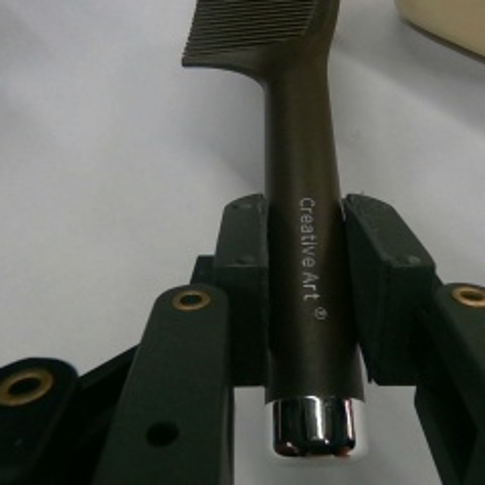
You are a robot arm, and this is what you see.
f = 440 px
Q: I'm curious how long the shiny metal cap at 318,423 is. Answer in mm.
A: 15
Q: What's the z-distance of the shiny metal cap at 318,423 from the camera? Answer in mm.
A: 70
